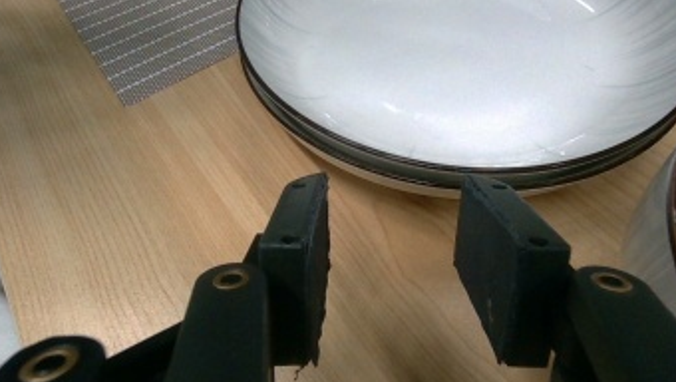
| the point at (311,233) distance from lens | 0.078 meters |
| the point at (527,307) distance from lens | 0.073 meters |
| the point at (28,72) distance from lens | 0.225 meters |
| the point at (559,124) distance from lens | 0.160 meters |
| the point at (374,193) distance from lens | 0.167 meters |
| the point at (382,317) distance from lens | 0.140 meters |
